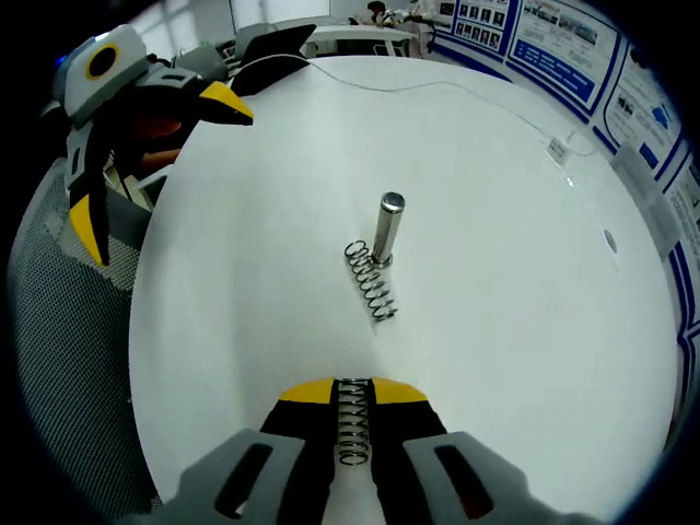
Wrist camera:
The camera sees the surface at 482,318 at a depth of 5 inches.
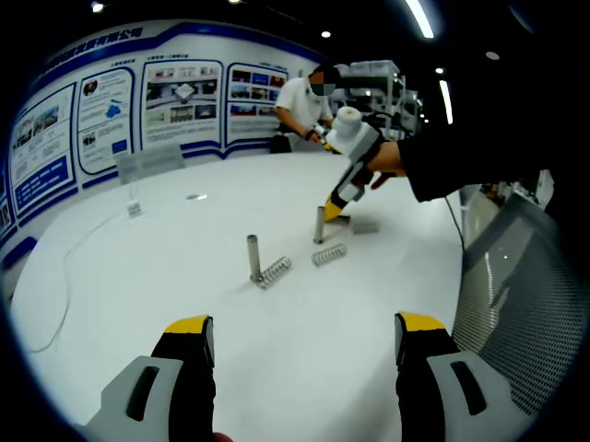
The camera sees the surface at 190,158 at a depth of 74 inches.
